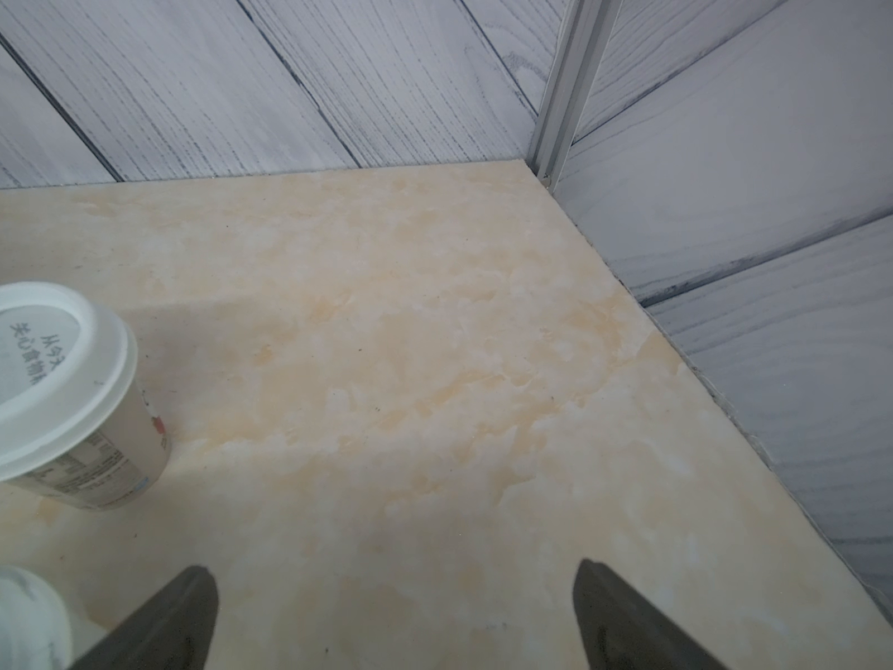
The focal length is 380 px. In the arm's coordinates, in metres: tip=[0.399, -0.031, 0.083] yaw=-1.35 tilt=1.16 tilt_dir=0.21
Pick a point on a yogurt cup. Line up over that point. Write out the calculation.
Yogurt cup: at (23, 401)
Going straight down, the gripper lands at: (392, 614)
Error right in the image ≈ -0.118 m
Error up in the image ≈ 0.041 m
Image right, in the arm's axes = (cos(yaw), sin(yaw)) = (cos(-1.35), sin(-1.35)) = (0.219, -0.976)
Image up, in the arm's axes = (-sin(yaw), cos(yaw)) = (0.976, 0.219)
Move = error right × image right + error up × image up = -0.118 × (0.219, -0.976) + 0.041 × (0.976, 0.219) = (0.014, 0.124) m
New position = tip + move = (0.399, -0.031) + (0.014, 0.124) = (0.413, 0.093) m
Length of the move = √(0.014² + 0.124²) = 0.125 m
Lined up before the move (within 0.02 m)? 0.125 ≥ 0.02, so no
